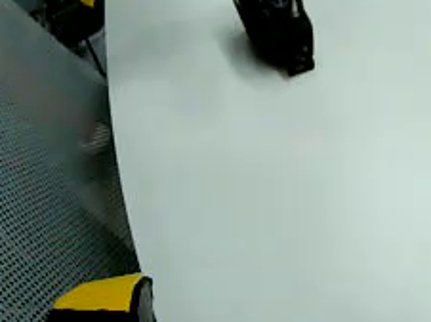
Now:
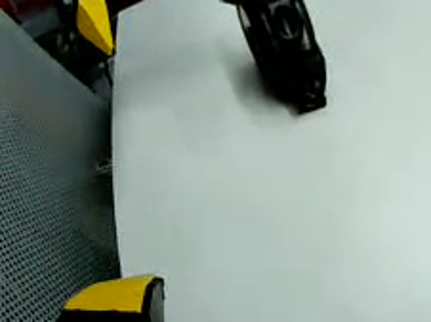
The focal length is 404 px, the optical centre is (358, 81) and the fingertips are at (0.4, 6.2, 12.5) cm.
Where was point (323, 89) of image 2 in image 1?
[311, 53]
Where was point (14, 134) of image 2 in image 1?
[17, 111]
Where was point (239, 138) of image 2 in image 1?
[231, 103]
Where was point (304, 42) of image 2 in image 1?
[293, 10]
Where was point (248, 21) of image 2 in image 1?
out of view
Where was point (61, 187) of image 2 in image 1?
[66, 160]
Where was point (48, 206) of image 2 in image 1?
[54, 179]
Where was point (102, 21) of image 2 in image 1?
out of view
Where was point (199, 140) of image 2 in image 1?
[192, 107]
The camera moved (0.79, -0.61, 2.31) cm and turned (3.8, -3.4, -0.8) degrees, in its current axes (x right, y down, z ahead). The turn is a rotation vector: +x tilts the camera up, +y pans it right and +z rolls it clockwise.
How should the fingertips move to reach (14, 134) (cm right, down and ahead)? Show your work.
In image 1: (17, 111)
Lens distortion: too large to triangulate
Depth ≈ 20.7 cm
Right of the camera ≈ -24.4 cm
Down from the camera ≈ 3.7 cm
Offset = (right, down, depth) − fingertips = (-24.4, 3.7, 20.7) − (0.4, 6.2, 12.5) = (-24.8, -2.5, 8.2) cm
If I closed now, would that point be between the fingertips? no
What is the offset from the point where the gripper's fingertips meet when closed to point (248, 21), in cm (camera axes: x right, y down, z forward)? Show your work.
In image 1: out of view, so can't triangulate
Depth ≈ 29.3 cm
Right of the camera ≈ -8.2 cm
Down from the camera ≈ -4.5 cm
Offset = (right, down, depth) − fingertips = (-8.2, -4.5, 29.3) − (0.4, 6.2, 12.5) = (-8.6, -10.7, 16.8) cm
If I closed now, would that point be between the fingertips? no
